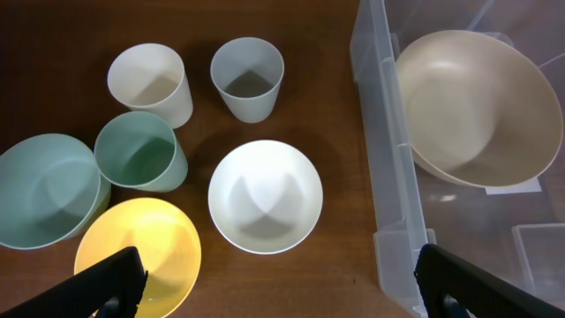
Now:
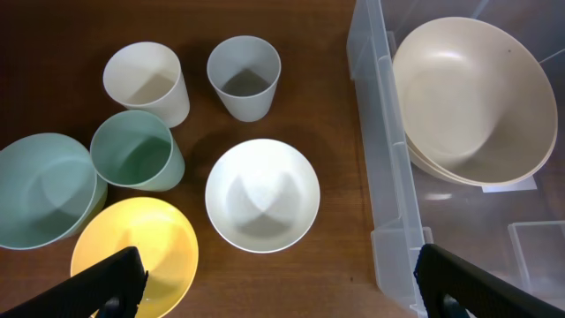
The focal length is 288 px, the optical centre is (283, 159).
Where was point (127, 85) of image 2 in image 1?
[131, 86]
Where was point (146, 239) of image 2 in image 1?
[149, 240]
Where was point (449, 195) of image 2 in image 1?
[453, 197]
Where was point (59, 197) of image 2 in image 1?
[63, 197]
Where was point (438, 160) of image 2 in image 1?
[438, 163]
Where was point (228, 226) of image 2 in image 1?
[230, 227]
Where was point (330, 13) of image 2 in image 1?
[333, 15]
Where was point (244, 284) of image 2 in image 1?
[247, 286]
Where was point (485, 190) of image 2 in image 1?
[488, 192]
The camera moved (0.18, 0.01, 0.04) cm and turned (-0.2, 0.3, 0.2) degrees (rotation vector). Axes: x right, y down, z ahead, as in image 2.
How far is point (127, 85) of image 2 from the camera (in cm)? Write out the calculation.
In image 1: (131, 86)
Lens distortion: small
Corrected for the turn = (131, 86) rotated by (0.2, -0.3, -0.2) degrees = (129, 85)
Parallax in x = 129 - 127 = 2 px, too small to triangulate
Depth ~ 32.4 cm
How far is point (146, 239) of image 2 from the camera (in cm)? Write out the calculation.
In image 1: (149, 240)
Lens distortion: small
Corrected for the turn = (149, 240) rotated by (0.2, -0.3, -0.2) degrees = (148, 240)
Parallax in x = 148 - 146 = 2 px, too small to triangulate
Depth ~ 32.1 cm
